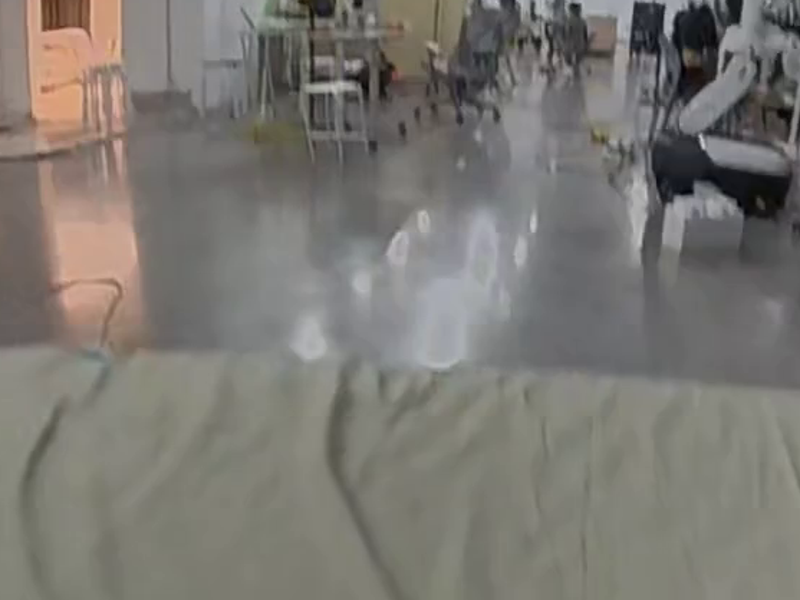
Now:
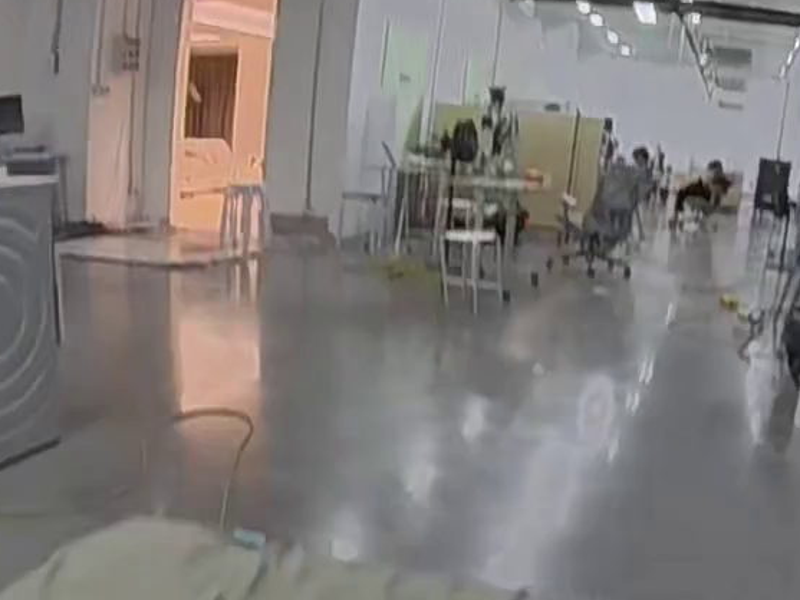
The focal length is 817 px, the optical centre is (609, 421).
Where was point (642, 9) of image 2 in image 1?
out of view
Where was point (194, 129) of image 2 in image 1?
[51, 22]
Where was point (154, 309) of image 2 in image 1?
[23, 199]
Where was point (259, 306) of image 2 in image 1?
[127, 183]
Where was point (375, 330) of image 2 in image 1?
[247, 194]
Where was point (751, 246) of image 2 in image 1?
[627, 87]
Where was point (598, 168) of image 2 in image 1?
[462, 15]
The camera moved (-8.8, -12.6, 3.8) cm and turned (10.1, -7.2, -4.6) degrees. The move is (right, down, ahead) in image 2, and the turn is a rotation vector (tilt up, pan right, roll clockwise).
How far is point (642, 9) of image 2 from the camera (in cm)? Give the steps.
Same point in image 1: out of view, so can't triangulate
Depth: about 667.9 cm
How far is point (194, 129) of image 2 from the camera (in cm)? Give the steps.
Same point in image 1: (51, 22)
Lens distortion: too large to triangulate
Depth: about 632.7 cm
